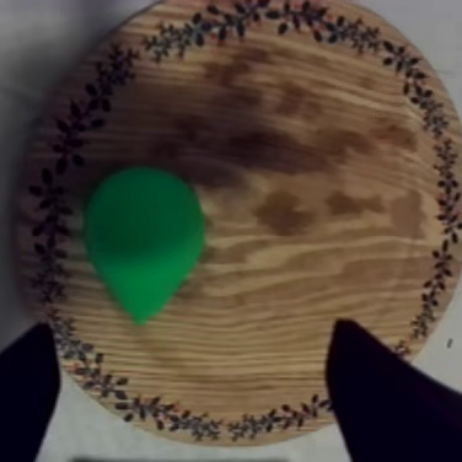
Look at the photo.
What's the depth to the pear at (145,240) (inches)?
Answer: Maybe 8.7 in.
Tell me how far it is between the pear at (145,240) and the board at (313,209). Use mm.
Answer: Best guess: 120 mm.
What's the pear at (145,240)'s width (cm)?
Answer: roughly 6.1 cm
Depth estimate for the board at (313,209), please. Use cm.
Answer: 29.2 cm, roughly.
